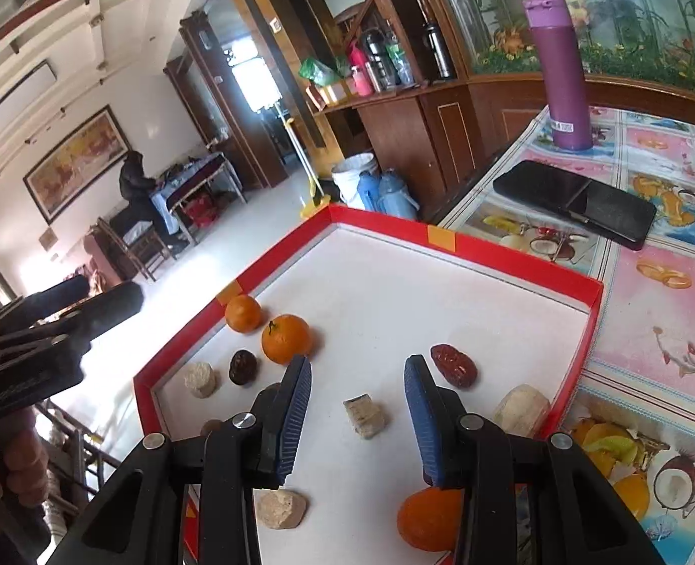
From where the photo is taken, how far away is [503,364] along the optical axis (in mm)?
155

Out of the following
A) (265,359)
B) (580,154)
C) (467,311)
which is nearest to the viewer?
(467,311)

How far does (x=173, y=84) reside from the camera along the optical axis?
140.57 inches

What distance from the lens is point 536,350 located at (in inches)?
5.96

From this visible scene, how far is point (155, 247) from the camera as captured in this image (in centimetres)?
308.9

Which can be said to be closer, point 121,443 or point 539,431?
point 539,431

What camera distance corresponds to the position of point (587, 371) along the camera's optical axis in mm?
132

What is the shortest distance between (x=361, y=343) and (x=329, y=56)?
2124 mm

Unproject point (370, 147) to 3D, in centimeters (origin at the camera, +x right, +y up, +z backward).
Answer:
(15.9, 95.2, -202.5)

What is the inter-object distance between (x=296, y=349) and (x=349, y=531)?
0.117m

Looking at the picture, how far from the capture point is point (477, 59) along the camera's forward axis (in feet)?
3.330

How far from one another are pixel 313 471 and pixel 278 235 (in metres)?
2.388

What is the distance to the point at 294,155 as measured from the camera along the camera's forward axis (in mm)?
4062

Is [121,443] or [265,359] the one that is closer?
[265,359]

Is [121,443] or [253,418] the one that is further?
[121,443]

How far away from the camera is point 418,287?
22.2 cm

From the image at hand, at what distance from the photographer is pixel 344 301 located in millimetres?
238

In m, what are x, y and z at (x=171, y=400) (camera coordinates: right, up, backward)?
(-0.154, -0.102, -0.224)

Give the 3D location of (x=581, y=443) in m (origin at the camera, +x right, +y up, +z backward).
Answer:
(0.118, -0.081, -0.106)

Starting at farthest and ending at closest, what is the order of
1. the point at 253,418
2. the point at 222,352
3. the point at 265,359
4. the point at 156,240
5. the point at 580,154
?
the point at 156,240, the point at 580,154, the point at 222,352, the point at 265,359, the point at 253,418

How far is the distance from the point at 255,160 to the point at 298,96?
1.720m

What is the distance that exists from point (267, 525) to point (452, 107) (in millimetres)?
1487

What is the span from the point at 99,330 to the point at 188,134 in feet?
17.117
